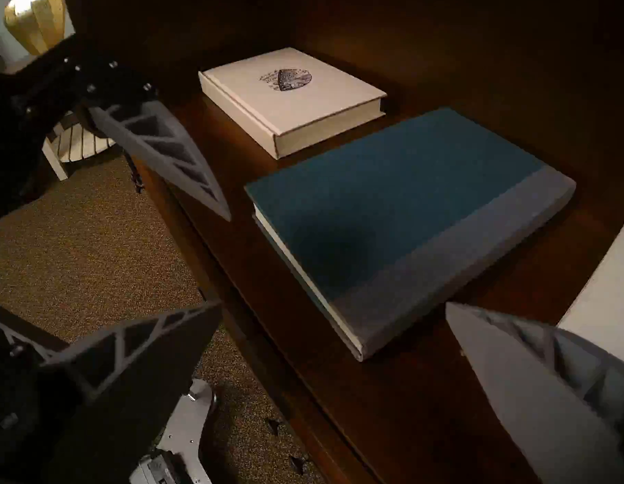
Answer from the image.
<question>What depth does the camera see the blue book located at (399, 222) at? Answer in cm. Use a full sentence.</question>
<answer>The depth of the blue book located at (399, 222) is 24 cm.</answer>
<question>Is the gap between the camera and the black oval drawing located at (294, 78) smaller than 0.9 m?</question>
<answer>yes</answer>
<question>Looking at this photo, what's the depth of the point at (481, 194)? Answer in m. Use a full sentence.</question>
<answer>The distance between the lens and the point at (481, 194) is 0.25 m.</answer>
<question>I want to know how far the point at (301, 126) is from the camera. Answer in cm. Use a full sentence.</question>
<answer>The point at (301, 126) is at a depth of 35 cm.</answer>
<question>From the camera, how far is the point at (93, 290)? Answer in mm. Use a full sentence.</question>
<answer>From the viewpoint of this photo, the point at (93, 290) is 1228 mm away.</answer>
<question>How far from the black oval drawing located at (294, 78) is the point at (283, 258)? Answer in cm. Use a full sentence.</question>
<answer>The 3D distance between the point at (283, 258) and the black oval drawing located at (294, 78) comes to 28 cm.</answer>
